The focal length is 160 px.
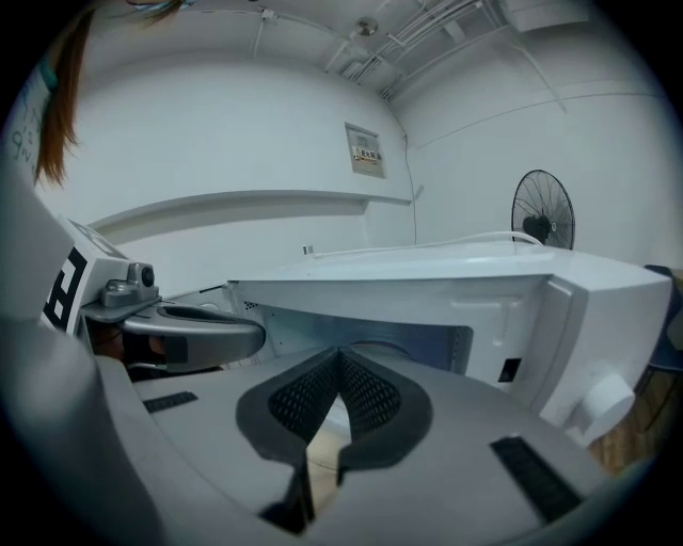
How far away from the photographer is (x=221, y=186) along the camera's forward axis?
2.434 ft

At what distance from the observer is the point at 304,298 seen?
0.471 feet

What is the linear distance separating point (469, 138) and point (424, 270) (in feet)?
6.25

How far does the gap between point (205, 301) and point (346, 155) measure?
4.760 feet

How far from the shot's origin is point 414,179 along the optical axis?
162.2cm

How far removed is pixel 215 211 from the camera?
830 mm

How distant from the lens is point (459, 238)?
1.36m

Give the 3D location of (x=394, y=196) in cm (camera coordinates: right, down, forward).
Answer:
(52.6, -71.8, 152.3)

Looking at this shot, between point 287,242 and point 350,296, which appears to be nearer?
point 350,296

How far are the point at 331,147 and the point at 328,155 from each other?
90 mm

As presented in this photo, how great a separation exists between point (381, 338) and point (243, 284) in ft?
1.06

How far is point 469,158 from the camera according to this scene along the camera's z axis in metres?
1.10

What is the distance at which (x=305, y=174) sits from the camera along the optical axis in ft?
3.38

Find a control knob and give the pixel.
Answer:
[600,401]

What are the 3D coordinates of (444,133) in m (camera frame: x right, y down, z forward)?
(1.047, -1.373, 1.199)

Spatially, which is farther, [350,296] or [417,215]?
[417,215]

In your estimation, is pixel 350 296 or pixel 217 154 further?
pixel 217 154

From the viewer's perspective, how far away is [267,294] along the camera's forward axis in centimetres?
17.6
